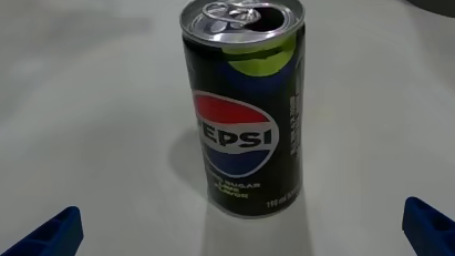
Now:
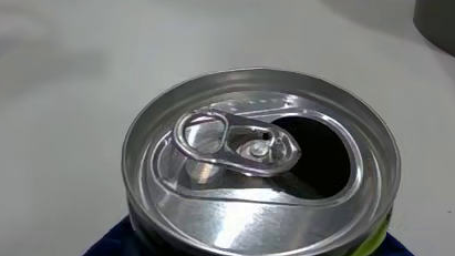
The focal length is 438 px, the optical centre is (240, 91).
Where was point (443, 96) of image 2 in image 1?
[405, 36]
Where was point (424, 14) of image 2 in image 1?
out of view
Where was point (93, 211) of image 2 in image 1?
[148, 111]
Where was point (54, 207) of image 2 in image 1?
[122, 110]
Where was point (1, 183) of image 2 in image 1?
[86, 98]
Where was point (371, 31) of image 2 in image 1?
out of view
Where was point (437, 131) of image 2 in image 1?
[395, 59]
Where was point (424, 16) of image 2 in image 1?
out of view
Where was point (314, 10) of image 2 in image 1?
out of view
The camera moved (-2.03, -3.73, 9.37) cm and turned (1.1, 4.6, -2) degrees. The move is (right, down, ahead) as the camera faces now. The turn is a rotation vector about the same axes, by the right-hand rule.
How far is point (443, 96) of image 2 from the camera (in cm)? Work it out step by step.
Same point in image 1: (405, 36)
Lens distortion: small
With the camera's turn undone = (405, 36) rotated by (-1.1, -4.6, 2) degrees = (367, 51)
Disparity in x = 367 - 443 = -76 px
Pixels from centre = 367 - 240 = 127 px
Depth = (focal length × move right - pixels from centre × move ahead) / disparity = (438 × (-2.03) - 127 × 9.37) / (-76) = (-889.14 - 1189.99) / (-76) = -2079.13 / (-76) = 27.4 cm
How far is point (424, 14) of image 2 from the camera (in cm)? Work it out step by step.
Same point in image 1: out of view, so can't triangulate
Depth by eye ≈ 33.3 cm
